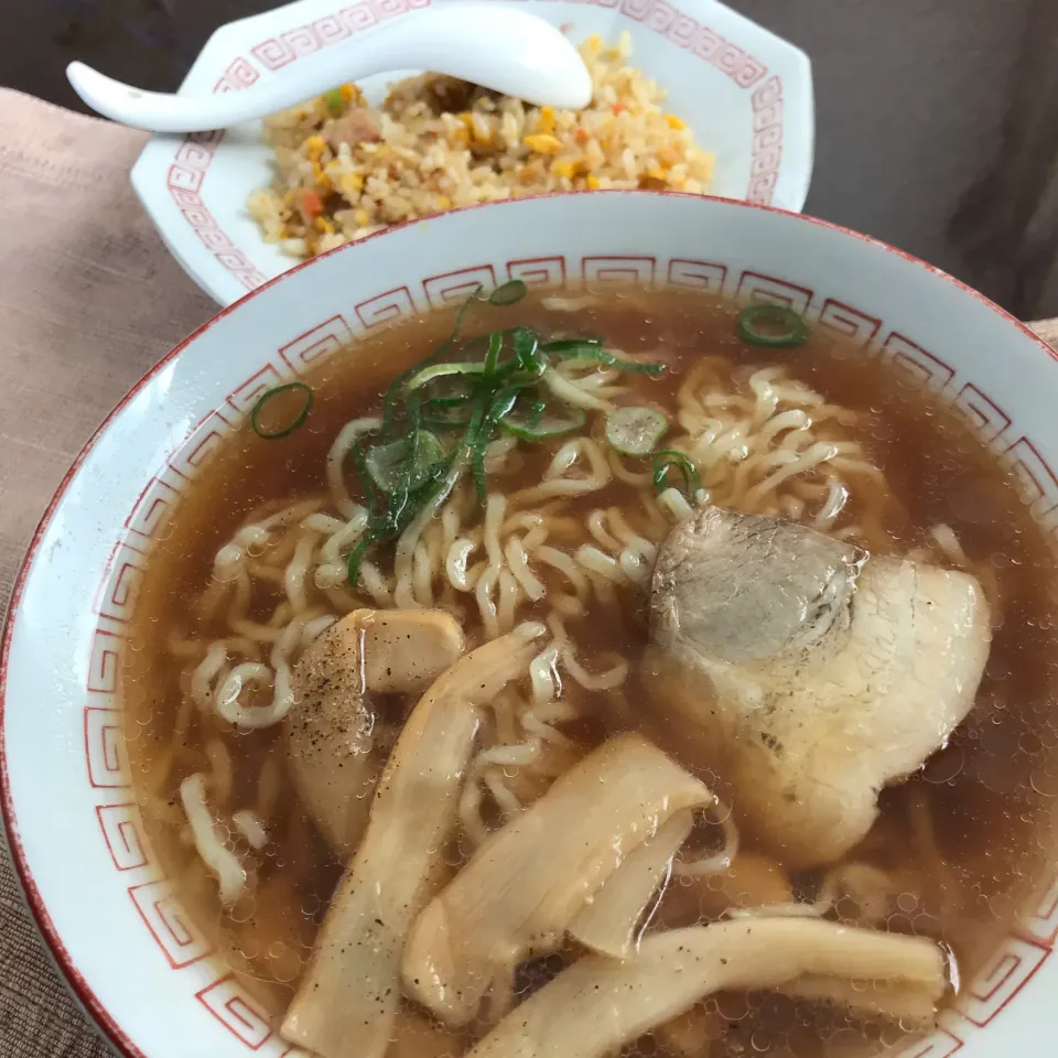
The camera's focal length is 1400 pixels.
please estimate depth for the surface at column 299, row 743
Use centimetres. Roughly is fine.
approx. 26cm
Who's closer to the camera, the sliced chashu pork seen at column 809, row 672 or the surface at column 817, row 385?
the sliced chashu pork seen at column 809, row 672
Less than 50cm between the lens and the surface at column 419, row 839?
yes
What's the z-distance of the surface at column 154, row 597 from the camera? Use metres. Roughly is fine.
approx. 0.28m
